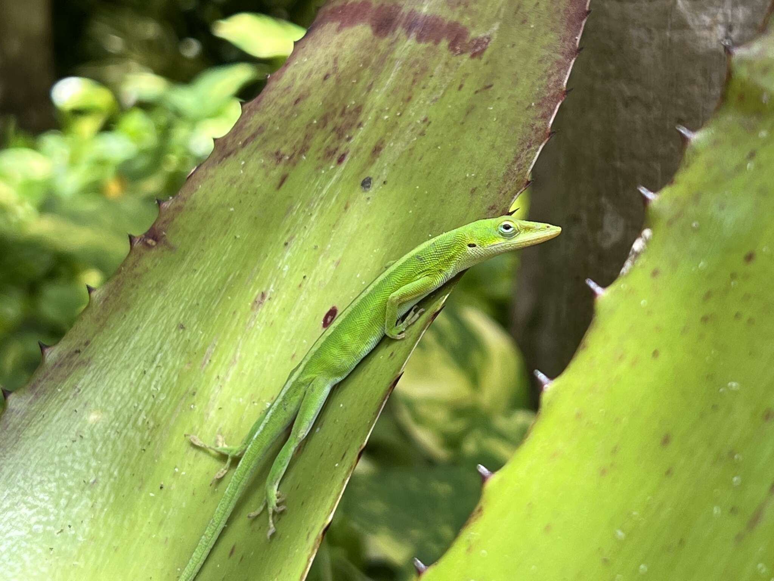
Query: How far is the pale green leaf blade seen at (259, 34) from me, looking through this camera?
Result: 64.9 cm
